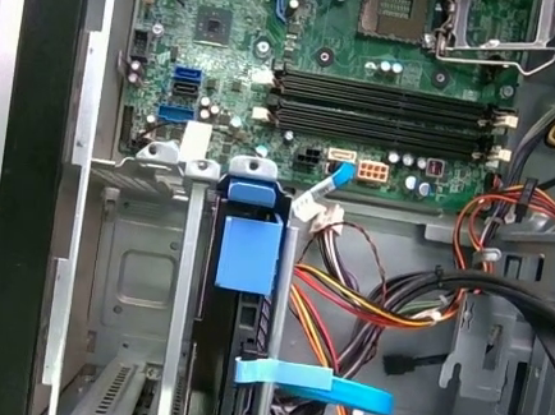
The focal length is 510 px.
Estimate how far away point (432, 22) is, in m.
0.317
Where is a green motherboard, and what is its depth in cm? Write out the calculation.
Pixel: (347, 18)
Opposite edges: (131, 38), (516, 87)
Apparent size = sqrt((516 - 131)^2 + (87 - 38)^2) = 388 px
Physical size ≈ 24.5 cm
Depth = focal length * physical size / apparent size = 510 * 24.5 / 388 = 32.2 cm
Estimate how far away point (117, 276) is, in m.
0.339
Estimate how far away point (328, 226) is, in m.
0.316
